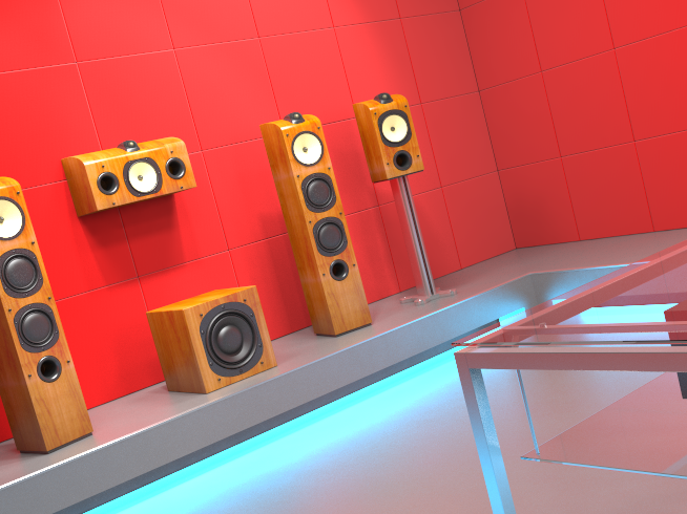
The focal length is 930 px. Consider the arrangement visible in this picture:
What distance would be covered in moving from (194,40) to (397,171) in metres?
1.18

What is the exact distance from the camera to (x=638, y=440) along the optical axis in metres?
1.39

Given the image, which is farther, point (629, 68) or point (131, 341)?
point (629, 68)

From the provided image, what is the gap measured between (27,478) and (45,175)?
1.47 metres

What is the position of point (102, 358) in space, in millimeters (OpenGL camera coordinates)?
(-1076, -453, -4151)

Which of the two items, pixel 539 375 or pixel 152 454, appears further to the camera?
pixel 539 375

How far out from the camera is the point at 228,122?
4648 millimetres

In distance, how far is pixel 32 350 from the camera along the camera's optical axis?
3.41 m

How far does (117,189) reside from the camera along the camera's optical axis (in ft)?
13.2

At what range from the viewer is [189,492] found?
3352mm

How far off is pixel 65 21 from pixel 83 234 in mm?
954

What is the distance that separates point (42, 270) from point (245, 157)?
4.81ft

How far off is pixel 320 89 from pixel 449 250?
1.23 meters

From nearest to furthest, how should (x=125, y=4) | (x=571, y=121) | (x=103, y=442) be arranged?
1. (x=103, y=442)
2. (x=125, y=4)
3. (x=571, y=121)

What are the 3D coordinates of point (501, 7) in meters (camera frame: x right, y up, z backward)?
(0.92, 1.45, -5.45)

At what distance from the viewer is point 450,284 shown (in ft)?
16.5

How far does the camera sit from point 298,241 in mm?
4381

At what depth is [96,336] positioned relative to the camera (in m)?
4.14

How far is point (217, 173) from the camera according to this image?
15.0 ft

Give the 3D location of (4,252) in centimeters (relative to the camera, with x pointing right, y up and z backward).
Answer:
(-123, 2, -339)

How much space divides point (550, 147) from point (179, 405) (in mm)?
2826

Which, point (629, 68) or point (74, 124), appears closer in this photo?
point (74, 124)

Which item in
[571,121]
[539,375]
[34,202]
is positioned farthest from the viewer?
[571,121]
